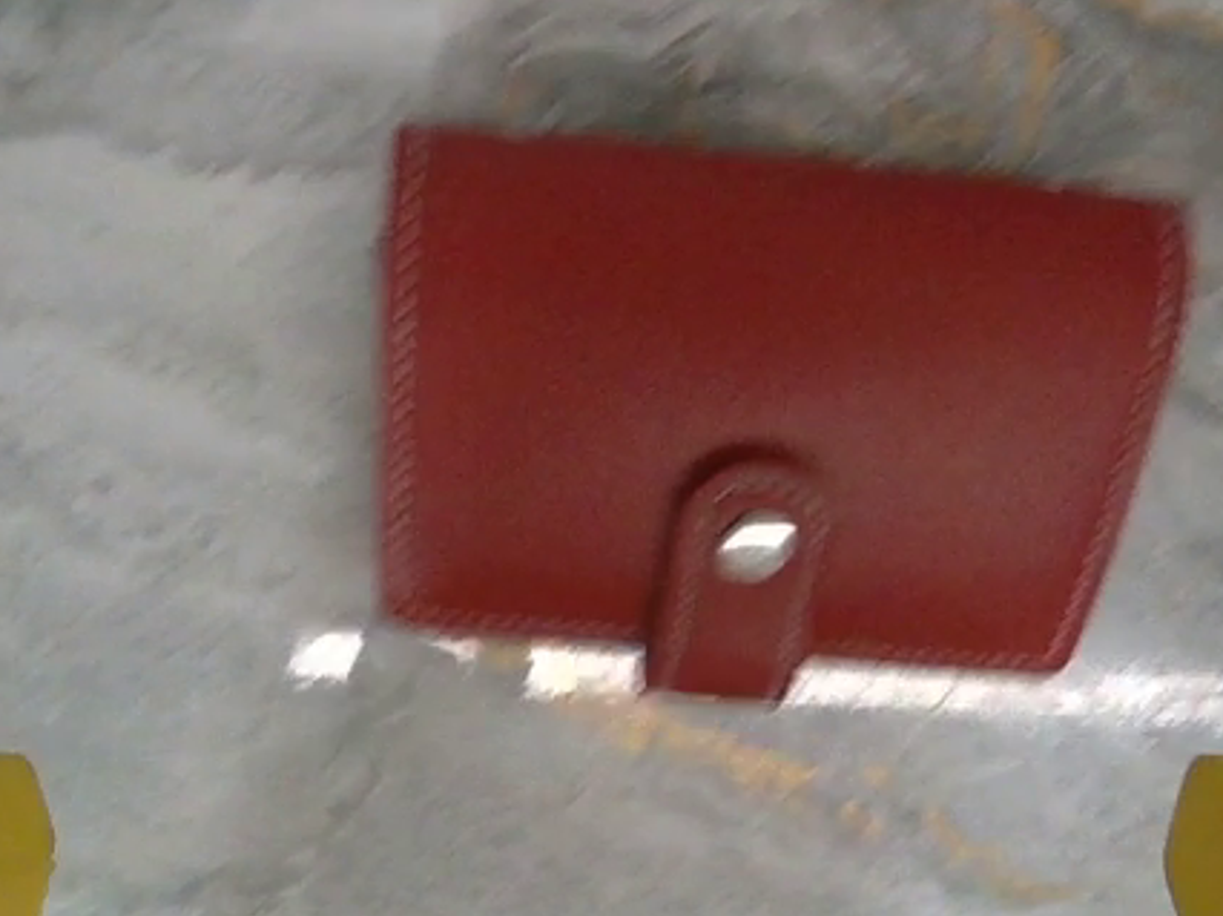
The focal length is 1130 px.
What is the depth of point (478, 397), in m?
0.151
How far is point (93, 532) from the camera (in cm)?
17.7
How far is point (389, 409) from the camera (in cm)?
15.2
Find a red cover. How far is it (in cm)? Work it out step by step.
Position in the image: (744, 414)
Edge pixels: (386, 389), (1137, 465)
Apparent size = √((1137 − 386)² + (465 − 389)²) = 755 px
Actual size ≈ 10.4 cm
Depth = focal length × actual size ÷ apparent size = 1130 × 10.4 ÷ 755 = 15.6 cm
